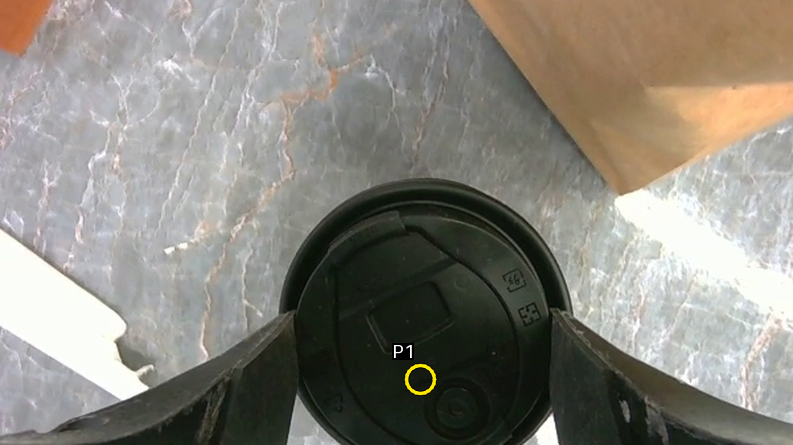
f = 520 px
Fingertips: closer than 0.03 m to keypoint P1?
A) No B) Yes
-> B) Yes
